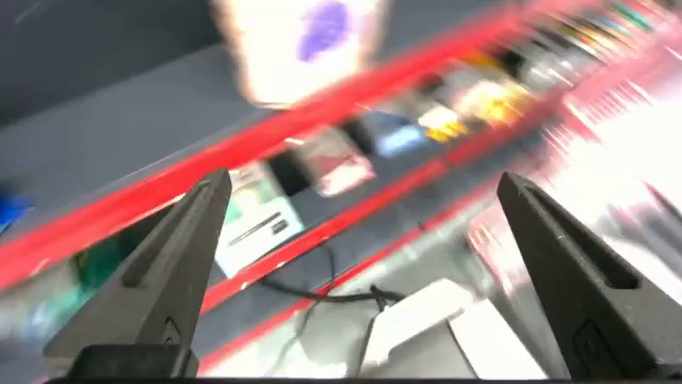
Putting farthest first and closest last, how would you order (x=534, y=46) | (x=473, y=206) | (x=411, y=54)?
(x=473, y=206) → (x=534, y=46) → (x=411, y=54)

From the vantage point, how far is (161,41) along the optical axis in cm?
44.4

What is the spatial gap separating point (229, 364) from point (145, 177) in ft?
2.78

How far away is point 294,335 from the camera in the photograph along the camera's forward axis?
105.7 centimetres

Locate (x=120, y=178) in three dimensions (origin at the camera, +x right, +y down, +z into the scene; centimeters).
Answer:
(-22.6, -1.9, 35.5)

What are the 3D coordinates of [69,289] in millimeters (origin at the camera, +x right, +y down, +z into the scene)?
(-408, 139, 520)

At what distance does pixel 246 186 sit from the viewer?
70.6 cm

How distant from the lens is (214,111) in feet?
1.29

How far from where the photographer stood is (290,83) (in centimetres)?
35.8

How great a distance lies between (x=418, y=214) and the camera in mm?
1185

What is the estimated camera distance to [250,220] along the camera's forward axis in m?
0.70

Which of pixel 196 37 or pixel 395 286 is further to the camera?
pixel 395 286

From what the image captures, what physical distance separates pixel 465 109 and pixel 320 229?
48.4 cm

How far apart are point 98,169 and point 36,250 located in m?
0.10

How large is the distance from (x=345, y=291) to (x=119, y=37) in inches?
35.57

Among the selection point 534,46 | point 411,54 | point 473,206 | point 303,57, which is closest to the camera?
point 303,57

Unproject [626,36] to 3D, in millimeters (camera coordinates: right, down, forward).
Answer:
(833, -470, 1020)

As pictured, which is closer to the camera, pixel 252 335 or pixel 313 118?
pixel 313 118

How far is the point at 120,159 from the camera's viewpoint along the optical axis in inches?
14.38

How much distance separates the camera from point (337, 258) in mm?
1110

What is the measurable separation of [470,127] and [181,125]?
0.73 meters

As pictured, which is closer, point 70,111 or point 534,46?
point 70,111

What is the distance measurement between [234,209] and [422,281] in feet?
2.37
